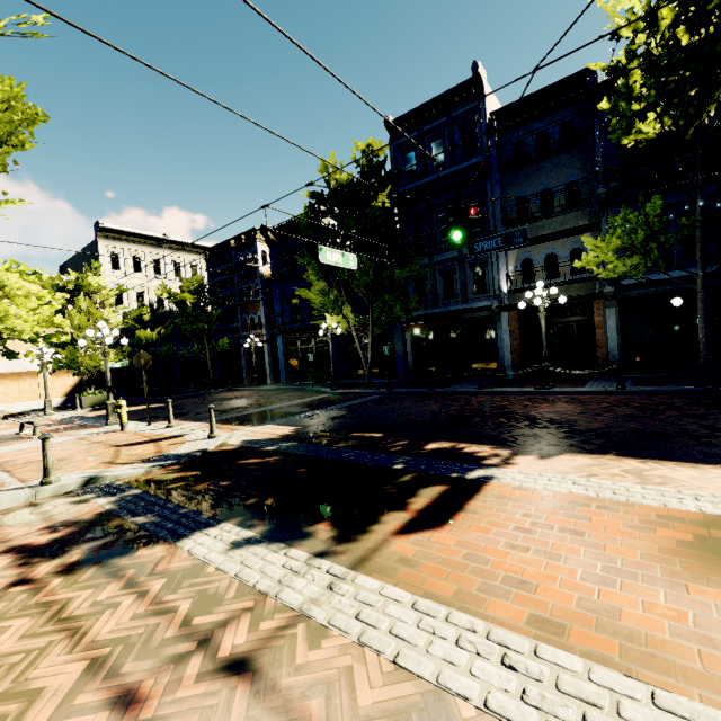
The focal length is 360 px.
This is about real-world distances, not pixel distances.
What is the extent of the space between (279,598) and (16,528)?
4.36 meters

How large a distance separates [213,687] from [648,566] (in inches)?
130

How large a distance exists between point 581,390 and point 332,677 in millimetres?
11535

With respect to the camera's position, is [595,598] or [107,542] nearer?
[595,598]

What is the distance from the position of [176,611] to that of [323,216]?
19333 mm

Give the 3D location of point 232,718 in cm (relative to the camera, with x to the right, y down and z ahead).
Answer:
(-70, 196, 197)

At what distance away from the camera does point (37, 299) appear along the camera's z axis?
640 centimetres

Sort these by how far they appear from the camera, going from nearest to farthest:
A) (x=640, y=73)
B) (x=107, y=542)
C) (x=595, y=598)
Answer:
(x=595, y=598) < (x=107, y=542) < (x=640, y=73)

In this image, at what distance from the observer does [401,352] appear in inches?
790

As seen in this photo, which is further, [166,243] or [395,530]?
[166,243]

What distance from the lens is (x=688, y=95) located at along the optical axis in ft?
27.7

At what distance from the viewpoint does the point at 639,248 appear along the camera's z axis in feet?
31.2

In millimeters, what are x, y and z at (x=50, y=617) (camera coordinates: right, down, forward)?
(-2532, 2100, 2941)

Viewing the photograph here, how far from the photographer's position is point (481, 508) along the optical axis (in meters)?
4.17

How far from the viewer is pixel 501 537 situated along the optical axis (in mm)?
3518

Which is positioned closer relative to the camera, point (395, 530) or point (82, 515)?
point (395, 530)

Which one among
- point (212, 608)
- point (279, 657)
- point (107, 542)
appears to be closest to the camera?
point (279, 657)

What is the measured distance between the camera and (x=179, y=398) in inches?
928

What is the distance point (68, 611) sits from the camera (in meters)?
3.00

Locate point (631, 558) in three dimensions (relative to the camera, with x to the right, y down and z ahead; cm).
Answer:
(228, 166, 303)

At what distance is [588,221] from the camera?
1489 centimetres

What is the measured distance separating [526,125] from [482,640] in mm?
19511

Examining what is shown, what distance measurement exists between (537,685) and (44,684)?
302cm
